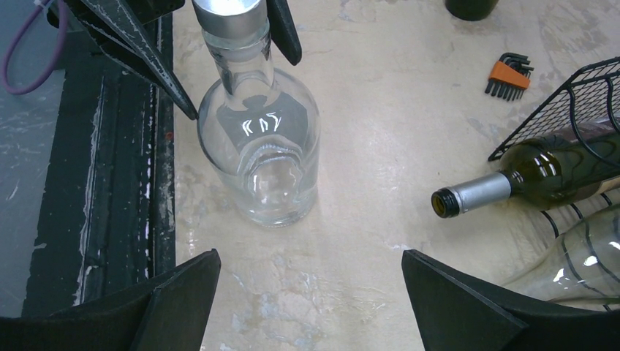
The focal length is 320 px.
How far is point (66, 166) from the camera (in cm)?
35.4
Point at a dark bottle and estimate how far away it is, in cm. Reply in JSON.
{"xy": [474, 14], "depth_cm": 46.0}
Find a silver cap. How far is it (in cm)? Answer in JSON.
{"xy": [231, 18], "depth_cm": 13.6}
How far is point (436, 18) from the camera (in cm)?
47.2
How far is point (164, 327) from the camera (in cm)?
9.1
